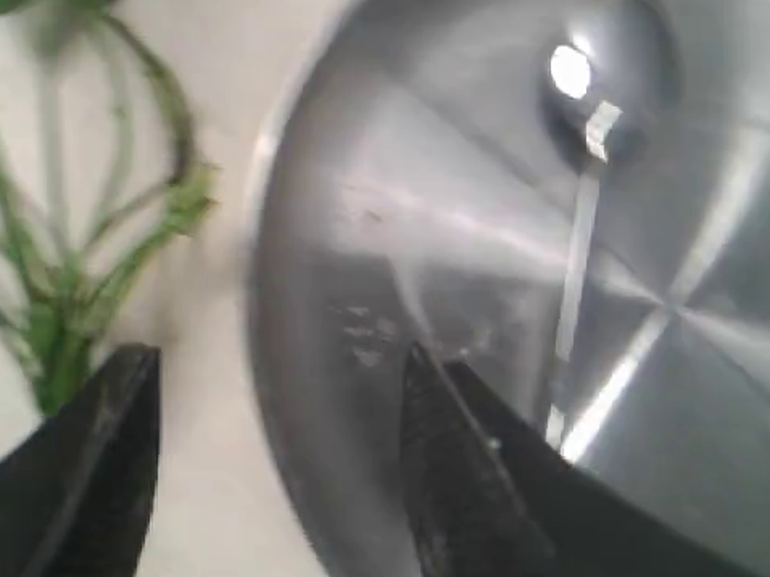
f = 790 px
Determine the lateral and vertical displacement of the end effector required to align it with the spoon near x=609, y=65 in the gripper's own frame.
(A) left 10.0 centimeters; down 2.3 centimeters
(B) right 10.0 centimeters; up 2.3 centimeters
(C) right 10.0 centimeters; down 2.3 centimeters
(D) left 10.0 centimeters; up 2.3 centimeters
(B) right 10.0 centimeters; up 2.3 centimeters
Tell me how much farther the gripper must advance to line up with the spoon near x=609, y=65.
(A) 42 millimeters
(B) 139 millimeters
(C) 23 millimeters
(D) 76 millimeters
(B) 139 millimeters
